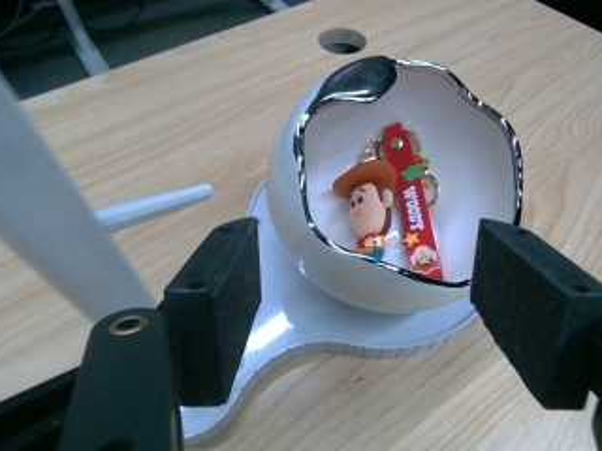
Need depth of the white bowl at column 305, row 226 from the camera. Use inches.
6.8in
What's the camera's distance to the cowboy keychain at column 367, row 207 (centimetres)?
23.8cm
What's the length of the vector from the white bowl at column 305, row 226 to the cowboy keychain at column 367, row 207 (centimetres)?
7.6cm
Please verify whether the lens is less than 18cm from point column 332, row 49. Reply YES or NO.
NO
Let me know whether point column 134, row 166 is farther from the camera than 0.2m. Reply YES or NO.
YES
